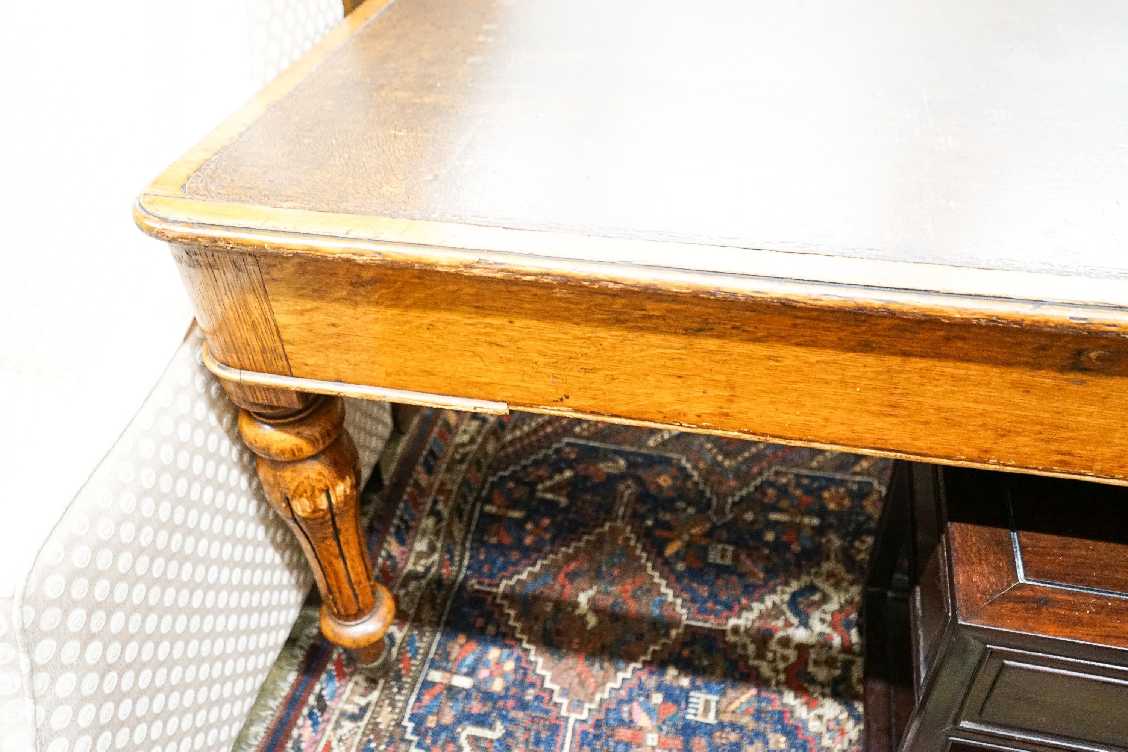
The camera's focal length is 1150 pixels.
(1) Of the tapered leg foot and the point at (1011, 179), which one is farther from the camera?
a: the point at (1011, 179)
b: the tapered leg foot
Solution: b
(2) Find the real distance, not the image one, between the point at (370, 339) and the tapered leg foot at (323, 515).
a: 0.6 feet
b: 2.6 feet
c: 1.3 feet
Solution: c
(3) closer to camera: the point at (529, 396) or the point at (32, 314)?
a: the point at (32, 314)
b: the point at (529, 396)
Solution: b
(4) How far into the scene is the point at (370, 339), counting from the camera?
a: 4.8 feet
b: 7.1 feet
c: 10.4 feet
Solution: a
